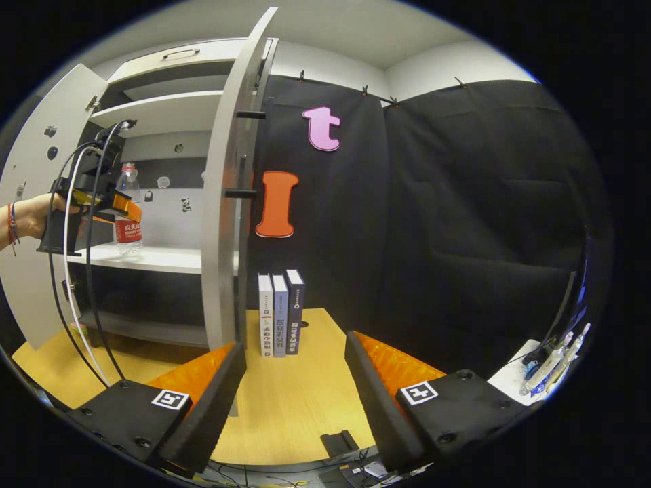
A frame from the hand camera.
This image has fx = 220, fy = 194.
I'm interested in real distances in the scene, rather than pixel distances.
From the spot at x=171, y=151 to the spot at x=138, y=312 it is 24.6 inches.
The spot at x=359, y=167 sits 38.7 inches from the camera.
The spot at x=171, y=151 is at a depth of 21.9 inches.
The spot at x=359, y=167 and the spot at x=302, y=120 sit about 14.7 inches from each other.
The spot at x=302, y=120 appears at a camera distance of 33.8 inches.
